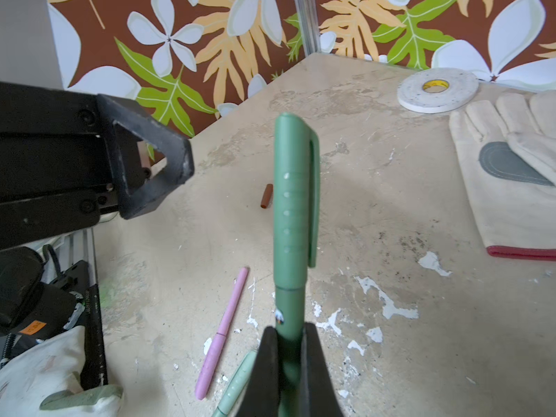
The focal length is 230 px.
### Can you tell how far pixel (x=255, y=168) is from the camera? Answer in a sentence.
Its depth is about 447 millimeters.

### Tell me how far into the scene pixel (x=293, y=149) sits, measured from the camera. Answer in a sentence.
The depth is 79 millimeters.

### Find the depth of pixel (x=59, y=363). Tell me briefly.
Looks like 280 millimeters.

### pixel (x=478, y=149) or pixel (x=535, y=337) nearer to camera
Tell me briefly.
Pixel (x=535, y=337), I think.

